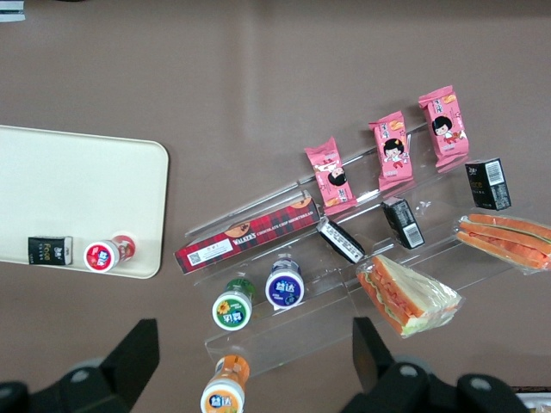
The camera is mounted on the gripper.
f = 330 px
<question>what's the real distance the spot at pixel x=394, y=54 to the spot at pixel x=287, y=41
(Unit: cm) A rough figure will do. Don't use digits.</question>
<answer>twenty centimetres</answer>
<question>Compute the depth of the spot at pixel x=394, y=54 in camera coordinates. (Unit: cm) A rough figure will do. Don't use digits.</question>
<answer>fifty-nine centimetres</answer>
<question>In this picture, how far from the camera is the spot at pixel x=455, y=242? (Unit: cm) A rough figure will do. Don't use digits.</question>
<answer>sixty-two centimetres</answer>
<question>Quick one: depth of the spot at pixel x=535, y=169? (Unit: cm) A rough figure will do. Don't use digits.</question>
<answer>sixty centimetres</answer>
<question>If I drew a straight line from the spot at pixel x=179, y=276 to the spot at pixel x=400, y=77, how long would it be? (Unit: cm) A rough figure will do. Don't use digits.</question>
<answer>fifty-six centimetres</answer>
<question>what depth is the spot at pixel x=287, y=41 at
(Unit: cm) A rough figure will do. Don't use digits.</question>
<answer>sixty centimetres</answer>
<question>If I'm looking through this camera, how far away is the spot at pixel x=154, y=292? (Unit: cm) A rough figure will do. Don't use digits.</question>
<answer>sixty-five centimetres</answer>
<question>What's the distance to the spot at pixel x=400, y=77 from the camera position? (Unit: cm) A rough figure will do. Don't use digits.</question>
<answer>sixty centimetres</answer>
